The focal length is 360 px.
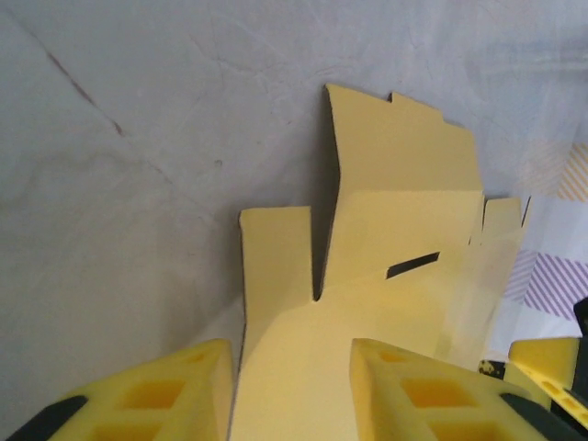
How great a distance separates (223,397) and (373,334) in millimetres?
94

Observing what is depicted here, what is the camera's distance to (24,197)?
62 millimetres

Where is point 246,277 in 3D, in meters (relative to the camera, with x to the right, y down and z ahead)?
(-0.012, 0.015, 0.100)

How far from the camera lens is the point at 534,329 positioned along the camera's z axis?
56.3 cm

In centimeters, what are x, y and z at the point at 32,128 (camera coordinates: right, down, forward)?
(-4.3, -1.6, 6.0)

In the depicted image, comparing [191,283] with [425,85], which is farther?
[425,85]

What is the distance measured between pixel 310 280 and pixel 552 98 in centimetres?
35.9

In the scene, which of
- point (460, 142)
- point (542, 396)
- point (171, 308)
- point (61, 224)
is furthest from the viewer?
point (542, 396)

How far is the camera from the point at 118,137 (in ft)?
0.231

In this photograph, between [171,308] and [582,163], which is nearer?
[171,308]

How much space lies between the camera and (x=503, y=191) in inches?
11.37

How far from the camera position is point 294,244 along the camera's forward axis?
108 millimetres

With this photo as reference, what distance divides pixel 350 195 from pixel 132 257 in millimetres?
71

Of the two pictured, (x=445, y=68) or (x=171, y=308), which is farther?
(x=445, y=68)

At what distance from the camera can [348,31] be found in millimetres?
111

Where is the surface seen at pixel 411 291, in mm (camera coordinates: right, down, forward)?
(60, 35, 177)

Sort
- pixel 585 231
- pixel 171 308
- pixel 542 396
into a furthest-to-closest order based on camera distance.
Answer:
pixel 585 231 → pixel 542 396 → pixel 171 308

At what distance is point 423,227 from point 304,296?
7.6cm

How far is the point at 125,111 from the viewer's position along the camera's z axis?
7.0cm

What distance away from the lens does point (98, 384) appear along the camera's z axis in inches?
2.60

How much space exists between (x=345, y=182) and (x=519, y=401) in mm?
75

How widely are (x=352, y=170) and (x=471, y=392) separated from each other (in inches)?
2.92

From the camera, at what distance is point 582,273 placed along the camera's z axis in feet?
1.742
